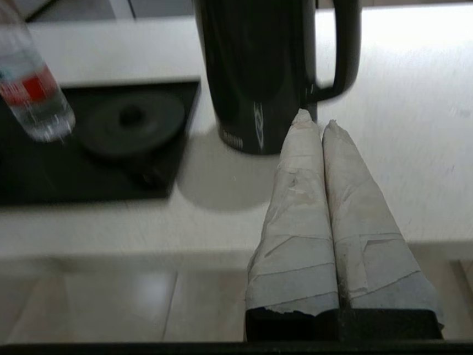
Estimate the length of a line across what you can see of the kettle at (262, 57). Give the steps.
True span ≈ 16.4 cm
Endpoints: (204, 57), (359, 57)
Apparent span = 359 − 204 = 155 px
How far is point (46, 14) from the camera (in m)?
3.228
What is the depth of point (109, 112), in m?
0.496
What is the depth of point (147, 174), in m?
0.411
